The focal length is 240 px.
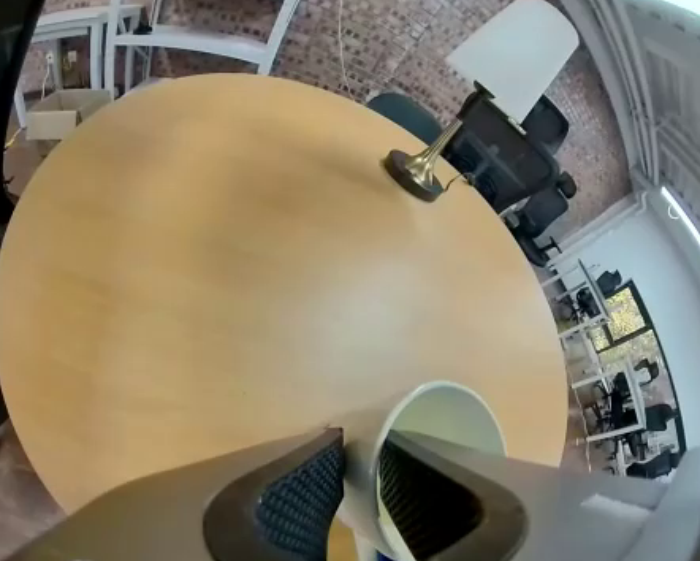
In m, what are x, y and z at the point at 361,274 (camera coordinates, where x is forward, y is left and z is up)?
(0.251, -0.012, 0.006)

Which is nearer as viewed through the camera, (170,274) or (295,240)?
(170,274)

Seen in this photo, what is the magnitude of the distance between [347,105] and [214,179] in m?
0.550

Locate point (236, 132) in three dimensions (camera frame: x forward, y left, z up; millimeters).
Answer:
(296, 155, 208)

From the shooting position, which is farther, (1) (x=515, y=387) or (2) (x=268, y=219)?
(1) (x=515, y=387)

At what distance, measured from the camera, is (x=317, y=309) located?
20.2 centimetres

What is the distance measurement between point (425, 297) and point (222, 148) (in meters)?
0.309

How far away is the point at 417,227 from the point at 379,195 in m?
0.076

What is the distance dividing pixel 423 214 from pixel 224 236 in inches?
12.69

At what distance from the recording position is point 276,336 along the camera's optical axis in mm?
172

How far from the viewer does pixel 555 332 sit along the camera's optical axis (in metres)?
0.481

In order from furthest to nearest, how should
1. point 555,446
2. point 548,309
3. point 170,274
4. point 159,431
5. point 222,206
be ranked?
point 548,309 > point 555,446 > point 222,206 > point 170,274 > point 159,431

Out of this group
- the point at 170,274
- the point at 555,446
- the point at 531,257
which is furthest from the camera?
the point at 531,257

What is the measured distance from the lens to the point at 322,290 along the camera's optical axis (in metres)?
0.216

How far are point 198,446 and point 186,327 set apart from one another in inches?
3.08

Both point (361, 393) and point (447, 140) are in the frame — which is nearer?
point (361, 393)

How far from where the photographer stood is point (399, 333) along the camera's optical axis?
23.1cm

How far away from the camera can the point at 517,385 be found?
0.283 metres

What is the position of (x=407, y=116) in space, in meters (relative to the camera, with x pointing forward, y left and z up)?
(1.009, -0.258, 0.766)

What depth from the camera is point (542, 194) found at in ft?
6.692

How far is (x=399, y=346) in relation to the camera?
22.2 centimetres

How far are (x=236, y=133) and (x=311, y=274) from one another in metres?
0.242

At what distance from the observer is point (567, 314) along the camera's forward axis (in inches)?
131.04
